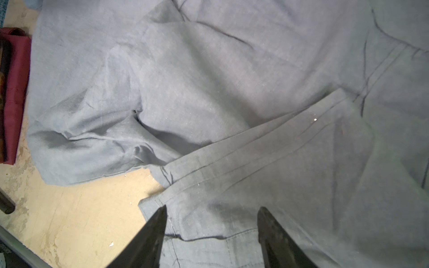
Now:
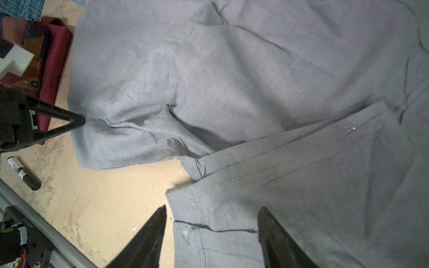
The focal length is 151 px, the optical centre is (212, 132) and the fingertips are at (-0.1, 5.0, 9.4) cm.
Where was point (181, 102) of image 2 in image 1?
[145, 107]
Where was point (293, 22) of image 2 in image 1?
[253, 13]
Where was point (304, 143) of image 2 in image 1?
[269, 139]
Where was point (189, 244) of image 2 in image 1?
[164, 256]
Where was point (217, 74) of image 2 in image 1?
[174, 75]
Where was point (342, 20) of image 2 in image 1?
[299, 6]
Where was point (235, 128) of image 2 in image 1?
[201, 129]
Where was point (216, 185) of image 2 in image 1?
[182, 192]
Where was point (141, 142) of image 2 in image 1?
[107, 153]
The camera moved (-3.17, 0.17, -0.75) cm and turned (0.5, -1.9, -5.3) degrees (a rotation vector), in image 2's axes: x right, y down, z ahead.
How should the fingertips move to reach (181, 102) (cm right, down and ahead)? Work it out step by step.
Same point in image 1: (145, 107)
Lens distortion: small
Corrected for the turn = (145, 107) rotated by (-0.5, 1.9, 5.3) degrees = (153, 103)
Disparity in x = 153 - 181 = -28 px
Pixels from centre = 153 - 212 = -59 px
Depth = (focal length · move right - pixels from centre · move ahead) / disparity = (151 · (-3.17) - (-59) · (-0.75)) / (-28) = (-478.67 - 44.25) / (-28) = -522.92 / (-28) = 18.7 cm
Right of the camera ≈ -3.8 cm
Down from the camera ≈ -3.4 cm
From the fingertips = (right, down, depth) - fingertips = (-3.8, -3.4, 18.7) - (-0.1, 5.0, 9.4) = (-3.7, -8.4, 9.3) cm
Would closing now pinch that exact spot? no
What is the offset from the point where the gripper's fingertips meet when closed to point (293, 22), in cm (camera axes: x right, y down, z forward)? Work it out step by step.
Same point in image 1: (253, 13)
Lens distortion: small
Corrected for the turn = (253, 13) rotated by (-0.5, 1.9, 5.3) degrees = (269, 18)
Disparity in x = 269 - 293 = -24 px
Pixels from centre = 269 - 212 = 57 px
Depth = (focal length · move right - pixels from centre · move ahead) / disparity = (151 · (-3.17) - 57 · (-0.75)) / (-24) = (-478.67 - (-42.75)) / (-24) = -435.92 / (-24) = 18.2 cm
Right of the camera ≈ 9.8 cm
Down from the camera ≈ -12.5 cm
From the fingertips = (right, down, depth) - fingertips = (9.8, -12.5, 18.2) - (-0.1, 5.0, 9.4) = (9.9, -17.5, 8.8) cm
Would closing now pinch that exact spot? no
